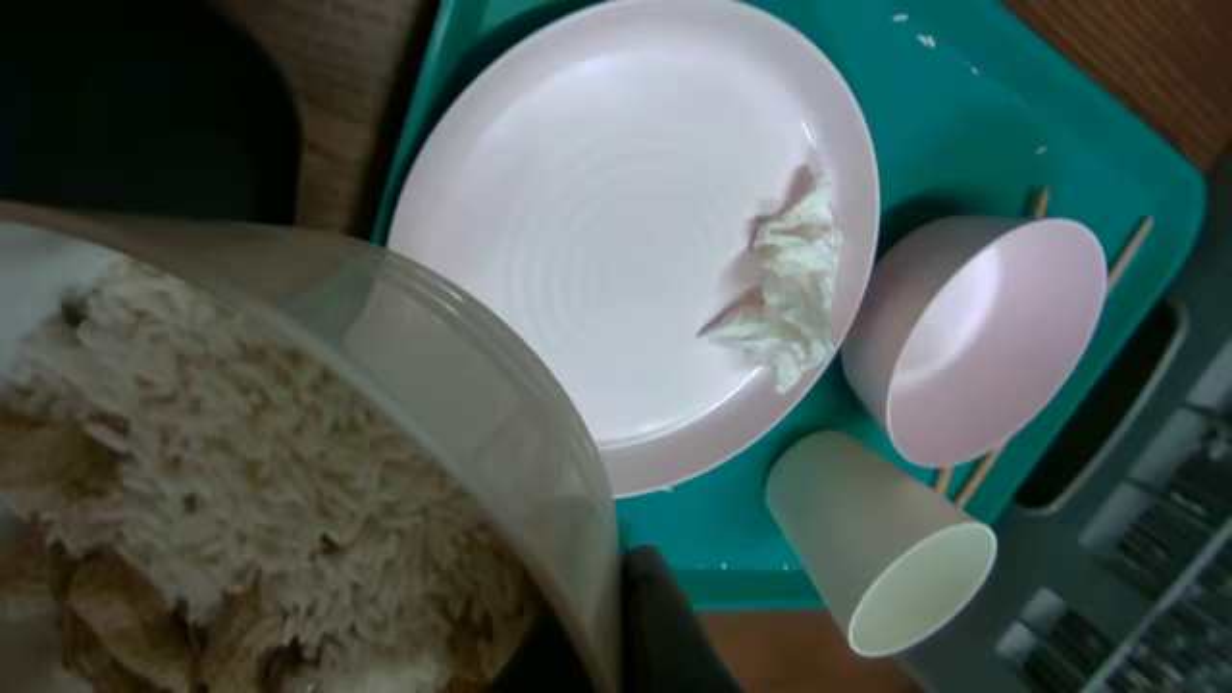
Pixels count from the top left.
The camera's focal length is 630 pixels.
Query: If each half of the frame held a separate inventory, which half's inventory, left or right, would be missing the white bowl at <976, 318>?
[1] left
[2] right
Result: 1
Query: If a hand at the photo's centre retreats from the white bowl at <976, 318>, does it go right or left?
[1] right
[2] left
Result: 2
